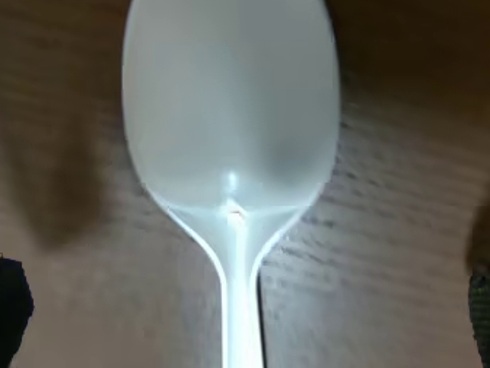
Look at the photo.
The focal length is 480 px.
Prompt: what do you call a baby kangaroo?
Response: a joey

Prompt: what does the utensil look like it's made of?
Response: it looks like it's made of shiny white plastic.

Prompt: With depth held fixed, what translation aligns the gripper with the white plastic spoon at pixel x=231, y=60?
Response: 0.0 inches left, 1.8 inches up

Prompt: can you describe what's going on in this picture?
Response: a white plastic spoon is seen up close from above, with its bowl toward the top and its handle running down out of the frame. it's over a brown wood-grain surface with some soft shadows. dark gripper tips peek in at the lower left and right edges.

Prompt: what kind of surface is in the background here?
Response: a brown wood-grain surface

